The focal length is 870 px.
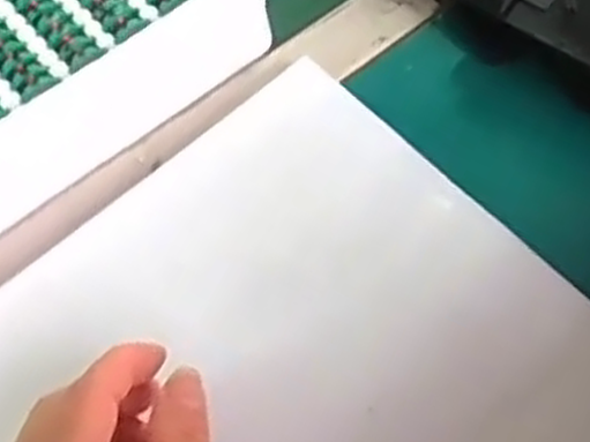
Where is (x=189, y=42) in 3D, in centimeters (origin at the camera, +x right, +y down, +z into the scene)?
(-5.3, -9.2, 44.7)

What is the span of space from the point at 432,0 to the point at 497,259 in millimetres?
167

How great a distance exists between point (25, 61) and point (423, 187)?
0.198 metres

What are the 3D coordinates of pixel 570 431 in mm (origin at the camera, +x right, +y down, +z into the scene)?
(115, 87, 367)

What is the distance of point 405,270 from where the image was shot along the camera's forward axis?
1.286 ft

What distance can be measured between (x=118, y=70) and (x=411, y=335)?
190mm

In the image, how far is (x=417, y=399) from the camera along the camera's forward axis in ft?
1.247

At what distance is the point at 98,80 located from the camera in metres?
0.431

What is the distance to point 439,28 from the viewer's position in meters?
0.466

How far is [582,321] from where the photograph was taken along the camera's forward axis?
37.7cm

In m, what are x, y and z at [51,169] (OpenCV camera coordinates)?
(-0.115, -0.026, 0.436)

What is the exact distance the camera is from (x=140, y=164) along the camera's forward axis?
1.474 feet

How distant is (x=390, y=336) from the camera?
1.268 ft

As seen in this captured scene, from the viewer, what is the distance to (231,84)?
46.6 centimetres

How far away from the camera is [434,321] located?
0.386 metres
